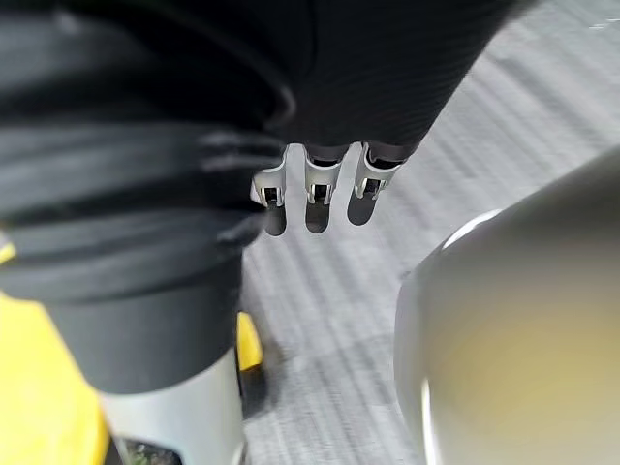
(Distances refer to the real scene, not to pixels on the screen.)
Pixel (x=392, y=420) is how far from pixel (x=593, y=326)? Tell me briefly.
Around 50.7 centimeters, point to point.
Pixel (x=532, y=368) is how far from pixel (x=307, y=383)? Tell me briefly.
Around 54.8 centimeters, point to point.
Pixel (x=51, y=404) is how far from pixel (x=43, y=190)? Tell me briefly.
Around 38.2 centimeters, point to point.
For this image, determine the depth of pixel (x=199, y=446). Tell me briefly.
6.9 centimeters from the camera.
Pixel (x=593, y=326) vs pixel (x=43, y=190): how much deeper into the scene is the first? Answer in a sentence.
Depth difference is 6.9 centimeters.
